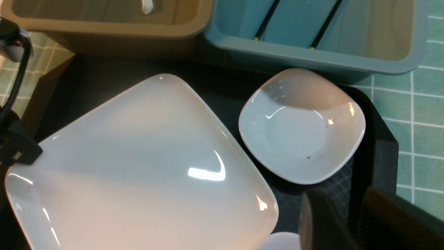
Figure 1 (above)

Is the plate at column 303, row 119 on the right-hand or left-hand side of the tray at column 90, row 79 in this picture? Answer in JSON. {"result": "right"}
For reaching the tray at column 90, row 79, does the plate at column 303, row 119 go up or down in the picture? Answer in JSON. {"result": "up"}
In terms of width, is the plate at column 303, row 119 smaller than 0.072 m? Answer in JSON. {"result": false}
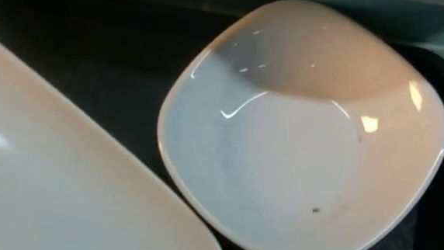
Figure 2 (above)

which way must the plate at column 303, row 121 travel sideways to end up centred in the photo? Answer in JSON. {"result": "left"}
